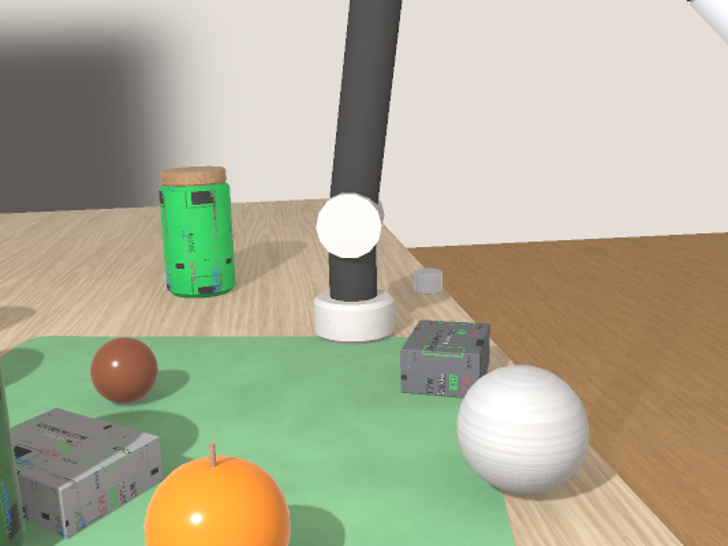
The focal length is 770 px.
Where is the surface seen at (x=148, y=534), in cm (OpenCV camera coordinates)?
(-8.9, 10.8, 30.7)

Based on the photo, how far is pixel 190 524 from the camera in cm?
29.6

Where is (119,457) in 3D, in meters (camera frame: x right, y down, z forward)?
(-0.128, 0.097, 0.391)

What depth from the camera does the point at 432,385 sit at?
0.540 meters

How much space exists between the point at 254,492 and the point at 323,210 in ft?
1.159

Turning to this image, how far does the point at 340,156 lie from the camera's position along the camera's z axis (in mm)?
636

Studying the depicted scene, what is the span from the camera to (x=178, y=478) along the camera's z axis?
0.313 meters

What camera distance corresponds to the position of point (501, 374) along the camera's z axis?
400mm

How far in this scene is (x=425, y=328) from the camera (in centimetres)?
58.7

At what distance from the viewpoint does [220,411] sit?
51.8cm

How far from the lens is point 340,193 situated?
2.100 feet
